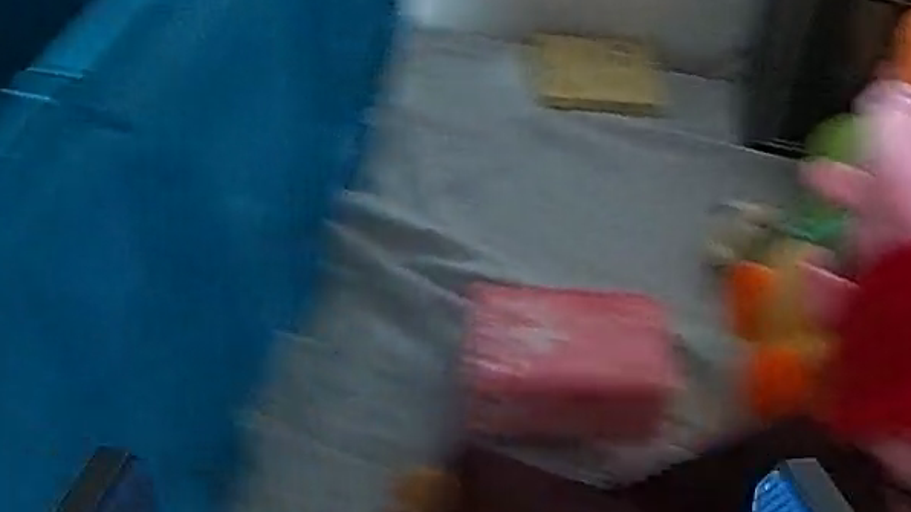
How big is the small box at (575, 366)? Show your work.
Real size ≈ 11.9 cm
Edges: (464, 357), (677, 375)
Size in pixels = sqrt((677 - 464)^2 + (375 - 357)^2) = 214 px
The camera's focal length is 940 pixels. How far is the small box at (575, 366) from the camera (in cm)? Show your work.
Depth = focal length * real size / size in pixels = 940 * 11.9 / 214 = 52.3 cm
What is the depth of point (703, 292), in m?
0.62
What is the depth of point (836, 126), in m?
0.64
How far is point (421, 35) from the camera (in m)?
0.85
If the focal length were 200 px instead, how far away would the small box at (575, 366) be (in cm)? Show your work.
Depth = focal length * real size / size in pixels = 200 * 11.9 / 214 = 11.1 cm
